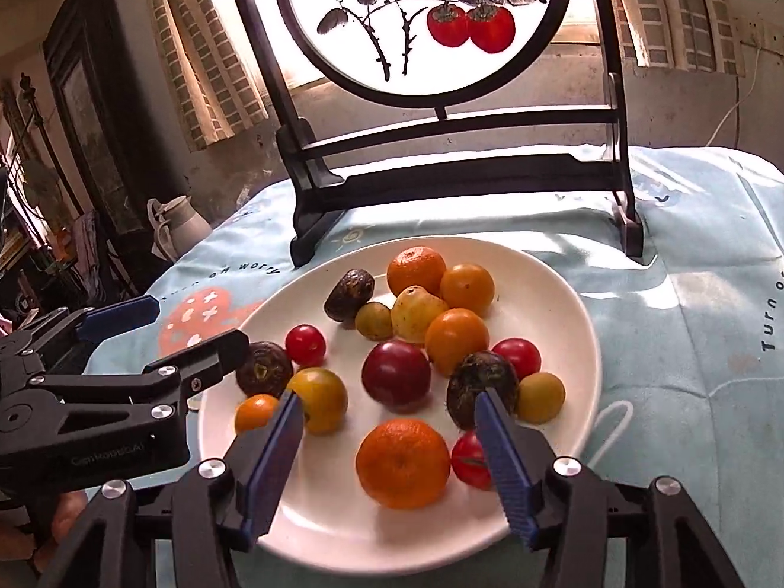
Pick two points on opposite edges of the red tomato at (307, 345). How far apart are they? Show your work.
True size ~ 2.9 cm
Edges: (285, 345), (325, 345)
Size in pixels = 325 - 285 = 40 px
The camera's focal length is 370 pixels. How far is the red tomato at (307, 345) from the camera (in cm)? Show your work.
Distance from the camera = focal length * true size / size in pixels = 370 * 2.9 / 40 = 26.8 cm
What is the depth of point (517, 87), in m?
0.77
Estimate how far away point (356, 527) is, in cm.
16.1
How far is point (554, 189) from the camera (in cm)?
32.2
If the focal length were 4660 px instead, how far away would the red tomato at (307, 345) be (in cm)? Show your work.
Distance from the camera = focal length * true size / size in pixels = 4660 * 2.9 / 40 = 337.9 cm
